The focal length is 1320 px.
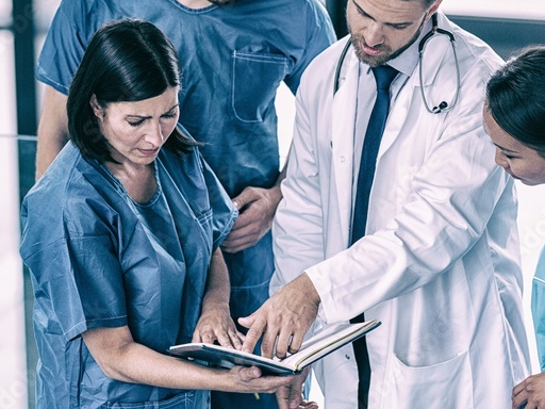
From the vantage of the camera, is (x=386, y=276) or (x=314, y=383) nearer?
(x=386, y=276)

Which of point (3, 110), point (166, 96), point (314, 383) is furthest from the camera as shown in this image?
point (3, 110)

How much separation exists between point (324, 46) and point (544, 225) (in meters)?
0.66

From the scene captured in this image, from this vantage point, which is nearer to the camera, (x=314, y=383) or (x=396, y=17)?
(x=396, y=17)

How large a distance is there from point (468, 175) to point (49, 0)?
6.81 feet

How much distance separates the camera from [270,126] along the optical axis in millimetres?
2832

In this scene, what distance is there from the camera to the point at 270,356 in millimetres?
2333

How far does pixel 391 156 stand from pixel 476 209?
0.19 m

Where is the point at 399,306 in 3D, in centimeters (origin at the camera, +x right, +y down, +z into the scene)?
(24, 20, 253)

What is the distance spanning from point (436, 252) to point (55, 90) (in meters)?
0.93

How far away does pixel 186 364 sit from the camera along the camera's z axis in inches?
91.2

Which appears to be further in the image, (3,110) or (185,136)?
(3,110)

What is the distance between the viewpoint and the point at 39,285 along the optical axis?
7.71 ft

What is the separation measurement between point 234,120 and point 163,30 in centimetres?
24

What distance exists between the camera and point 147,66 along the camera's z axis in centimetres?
228

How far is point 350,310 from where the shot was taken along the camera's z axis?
7.81ft

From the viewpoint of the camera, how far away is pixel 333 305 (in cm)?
237

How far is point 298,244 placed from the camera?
266 cm

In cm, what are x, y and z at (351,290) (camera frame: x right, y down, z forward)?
(14, 15, 237)

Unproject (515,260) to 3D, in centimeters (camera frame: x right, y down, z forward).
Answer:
(47, 11, 254)

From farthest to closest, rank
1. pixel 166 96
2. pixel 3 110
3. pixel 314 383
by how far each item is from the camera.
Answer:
1. pixel 3 110
2. pixel 314 383
3. pixel 166 96

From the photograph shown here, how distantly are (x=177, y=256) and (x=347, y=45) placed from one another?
1.68 feet

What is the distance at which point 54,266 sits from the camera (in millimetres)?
2308
